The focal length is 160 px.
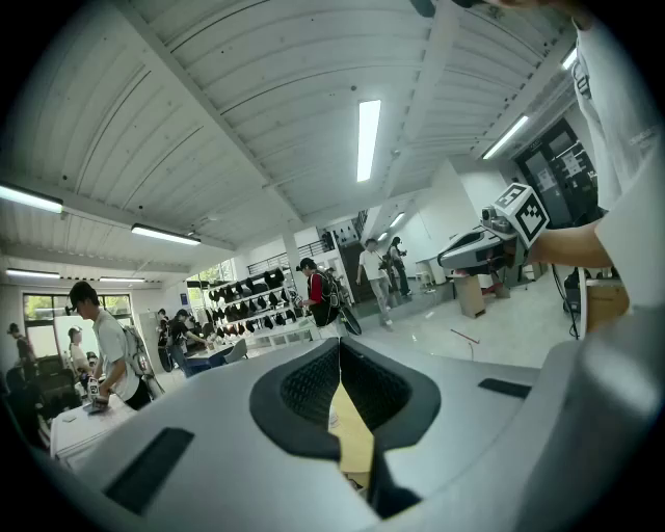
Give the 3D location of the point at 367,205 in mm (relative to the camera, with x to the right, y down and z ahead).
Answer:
(771, -1383, 3566)

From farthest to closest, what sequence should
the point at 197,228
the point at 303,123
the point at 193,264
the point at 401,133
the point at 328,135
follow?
the point at 193,264, the point at 197,228, the point at 401,133, the point at 328,135, the point at 303,123

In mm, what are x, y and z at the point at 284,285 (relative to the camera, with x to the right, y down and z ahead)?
(-984, 429, 2950)

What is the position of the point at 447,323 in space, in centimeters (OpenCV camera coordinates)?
(189.1, 102.1, 221.7)

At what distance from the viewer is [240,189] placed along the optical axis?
1.989 m

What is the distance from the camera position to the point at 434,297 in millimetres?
3335

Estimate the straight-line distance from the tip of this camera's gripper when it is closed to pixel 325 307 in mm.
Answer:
1922

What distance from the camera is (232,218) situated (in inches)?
102.57

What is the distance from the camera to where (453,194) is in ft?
9.279

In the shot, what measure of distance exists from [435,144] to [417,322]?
135.33 inches

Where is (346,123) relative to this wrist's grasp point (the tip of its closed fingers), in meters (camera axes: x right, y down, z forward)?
(0.131, -1.724, 1.388)

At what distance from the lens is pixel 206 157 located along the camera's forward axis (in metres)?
1.239

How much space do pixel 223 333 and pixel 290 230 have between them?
9.311 feet

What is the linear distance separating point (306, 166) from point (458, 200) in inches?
124.58

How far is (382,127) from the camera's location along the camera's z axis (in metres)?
1.673

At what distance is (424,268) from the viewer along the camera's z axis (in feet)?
14.585

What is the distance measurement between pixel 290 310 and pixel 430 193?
4.425 m

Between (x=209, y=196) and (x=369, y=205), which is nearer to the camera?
(x=209, y=196)

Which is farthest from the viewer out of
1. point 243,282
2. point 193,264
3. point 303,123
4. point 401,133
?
point 193,264

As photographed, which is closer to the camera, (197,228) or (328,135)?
(328,135)

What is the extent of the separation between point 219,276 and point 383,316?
222.97 inches

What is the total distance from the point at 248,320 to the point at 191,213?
227.8 centimetres

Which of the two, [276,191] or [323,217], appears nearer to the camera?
[276,191]

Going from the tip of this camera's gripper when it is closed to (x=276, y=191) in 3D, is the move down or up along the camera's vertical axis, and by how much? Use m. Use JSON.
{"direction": "up", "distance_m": 1.122}

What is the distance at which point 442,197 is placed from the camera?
10.640 feet

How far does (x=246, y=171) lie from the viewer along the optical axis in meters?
1.732

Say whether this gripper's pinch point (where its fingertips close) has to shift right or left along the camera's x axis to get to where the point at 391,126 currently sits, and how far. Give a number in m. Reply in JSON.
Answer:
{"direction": "right", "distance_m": 0.763}
